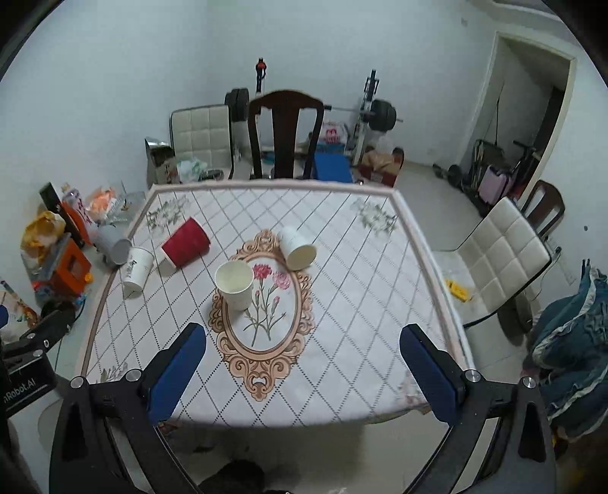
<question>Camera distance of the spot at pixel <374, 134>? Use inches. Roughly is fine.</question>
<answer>Approximately 81 inches.</answer>
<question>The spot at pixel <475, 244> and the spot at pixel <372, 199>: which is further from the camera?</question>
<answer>The spot at pixel <475, 244>.</answer>
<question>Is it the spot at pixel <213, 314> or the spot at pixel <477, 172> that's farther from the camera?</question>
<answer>The spot at pixel <477, 172>.</answer>
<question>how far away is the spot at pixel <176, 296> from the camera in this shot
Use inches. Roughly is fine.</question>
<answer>Approximately 19 inches.</answer>
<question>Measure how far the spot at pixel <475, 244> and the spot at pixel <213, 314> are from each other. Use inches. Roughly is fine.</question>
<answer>Approximately 47 inches.</answer>
